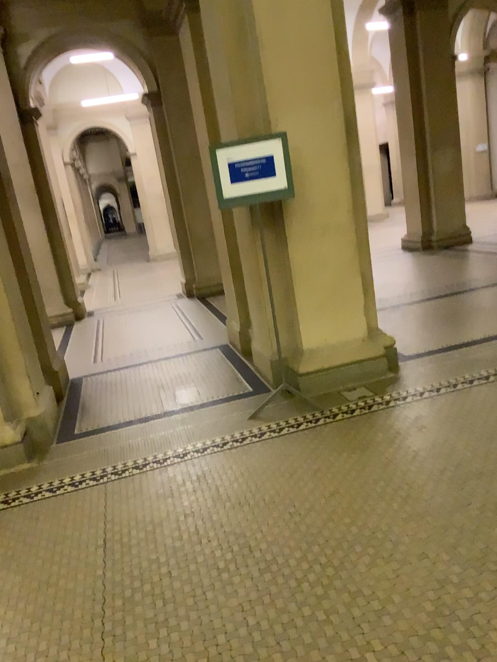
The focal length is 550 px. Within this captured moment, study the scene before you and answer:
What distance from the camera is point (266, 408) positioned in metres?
3.83

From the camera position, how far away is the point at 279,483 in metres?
2.83

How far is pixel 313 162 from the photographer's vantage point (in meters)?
3.75

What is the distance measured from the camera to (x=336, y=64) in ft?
12.6

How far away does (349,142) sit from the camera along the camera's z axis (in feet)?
12.8

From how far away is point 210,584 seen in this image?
2.17m

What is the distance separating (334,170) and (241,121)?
0.77 m

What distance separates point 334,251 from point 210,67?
162cm

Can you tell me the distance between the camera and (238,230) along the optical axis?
4012 mm

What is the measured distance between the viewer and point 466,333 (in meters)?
4.62

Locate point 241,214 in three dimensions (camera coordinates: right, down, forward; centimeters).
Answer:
(-5, -77, 387)

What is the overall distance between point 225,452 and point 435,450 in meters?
1.19

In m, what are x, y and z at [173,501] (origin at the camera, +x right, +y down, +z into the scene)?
(-0.38, 0.92, 2.82)

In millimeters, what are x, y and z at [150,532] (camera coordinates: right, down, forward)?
(-456, 982, 2574)

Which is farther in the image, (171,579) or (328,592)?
(171,579)

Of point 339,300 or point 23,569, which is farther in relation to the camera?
point 339,300

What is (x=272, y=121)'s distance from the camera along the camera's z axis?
375 centimetres

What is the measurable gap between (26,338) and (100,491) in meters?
1.48

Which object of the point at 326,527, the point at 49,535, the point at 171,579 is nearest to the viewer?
the point at 171,579

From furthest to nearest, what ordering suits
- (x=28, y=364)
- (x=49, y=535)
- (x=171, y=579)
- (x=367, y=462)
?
(x=28, y=364) → (x=367, y=462) → (x=49, y=535) → (x=171, y=579)

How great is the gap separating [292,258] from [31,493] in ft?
7.35

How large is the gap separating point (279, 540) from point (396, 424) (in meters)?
1.23

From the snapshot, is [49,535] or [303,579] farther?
[49,535]
